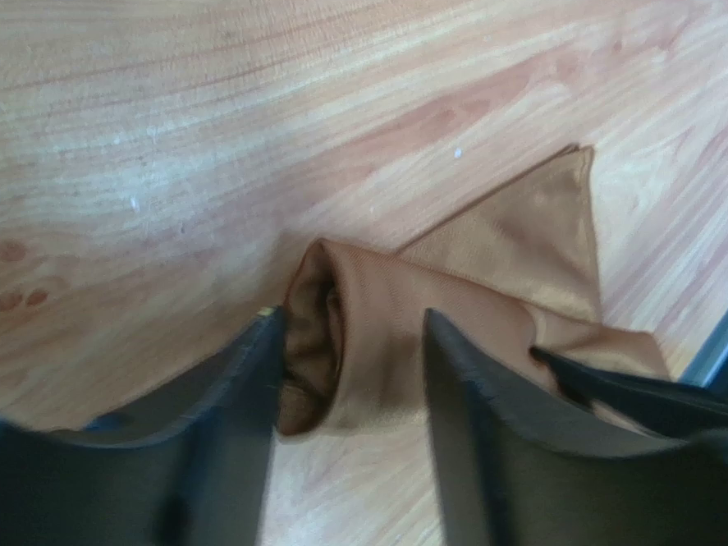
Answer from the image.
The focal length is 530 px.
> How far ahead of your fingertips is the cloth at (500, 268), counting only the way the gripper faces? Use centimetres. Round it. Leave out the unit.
6
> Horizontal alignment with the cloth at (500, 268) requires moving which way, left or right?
right
